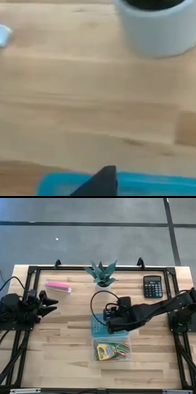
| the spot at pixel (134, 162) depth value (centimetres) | 31 |
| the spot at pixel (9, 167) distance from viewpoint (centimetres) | 35 |
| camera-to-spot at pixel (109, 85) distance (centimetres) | 36 |
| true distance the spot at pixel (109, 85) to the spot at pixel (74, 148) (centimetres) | 8 |
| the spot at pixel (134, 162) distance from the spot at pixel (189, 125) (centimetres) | 7 |
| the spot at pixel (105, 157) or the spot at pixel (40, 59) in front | spot at pixel (105, 157) |
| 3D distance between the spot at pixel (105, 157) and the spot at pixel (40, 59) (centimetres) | 16 |
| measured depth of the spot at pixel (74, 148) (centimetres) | 34 |
